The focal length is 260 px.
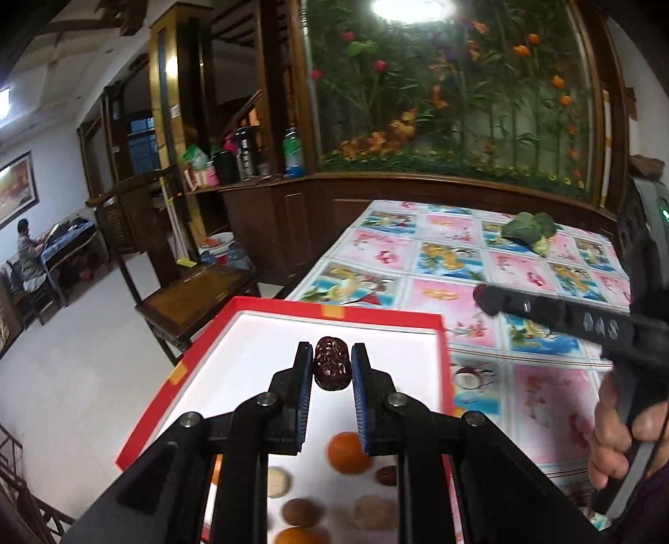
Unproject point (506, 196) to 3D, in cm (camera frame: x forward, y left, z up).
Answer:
(107.4, -91.4, 45.7)

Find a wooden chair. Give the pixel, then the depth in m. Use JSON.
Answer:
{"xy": [197, 293], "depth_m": 0.910}

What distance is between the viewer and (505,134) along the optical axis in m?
0.986

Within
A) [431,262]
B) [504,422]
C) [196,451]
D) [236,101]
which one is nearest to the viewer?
[196,451]

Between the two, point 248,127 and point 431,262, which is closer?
point 431,262

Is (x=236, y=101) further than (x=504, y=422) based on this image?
Yes

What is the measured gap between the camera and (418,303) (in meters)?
0.346

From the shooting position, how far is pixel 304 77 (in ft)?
3.714

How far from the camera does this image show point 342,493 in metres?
0.142

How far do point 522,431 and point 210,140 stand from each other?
239.0 cm

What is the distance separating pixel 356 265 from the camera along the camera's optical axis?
0.437 metres

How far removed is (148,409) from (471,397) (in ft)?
1.034

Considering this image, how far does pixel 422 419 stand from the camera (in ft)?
0.220

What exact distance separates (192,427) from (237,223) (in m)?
1.751

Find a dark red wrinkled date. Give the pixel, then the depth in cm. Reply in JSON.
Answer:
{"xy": [332, 363], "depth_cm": 11.1}

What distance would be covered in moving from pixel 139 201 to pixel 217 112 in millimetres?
1413

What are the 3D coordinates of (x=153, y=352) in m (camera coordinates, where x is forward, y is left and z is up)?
(1.286, 1.115, -0.432)

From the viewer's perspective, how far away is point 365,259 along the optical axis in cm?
45.3

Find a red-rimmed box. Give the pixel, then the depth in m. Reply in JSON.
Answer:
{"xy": [376, 315], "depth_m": 0.285}

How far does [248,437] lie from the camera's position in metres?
0.061
